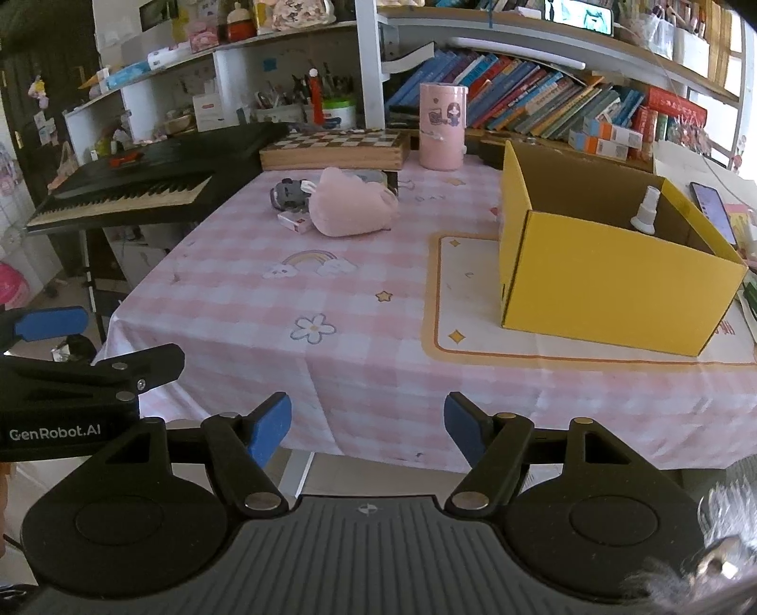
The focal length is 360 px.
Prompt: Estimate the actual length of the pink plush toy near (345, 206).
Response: 103mm

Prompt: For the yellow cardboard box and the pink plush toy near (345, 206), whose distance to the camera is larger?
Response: the pink plush toy

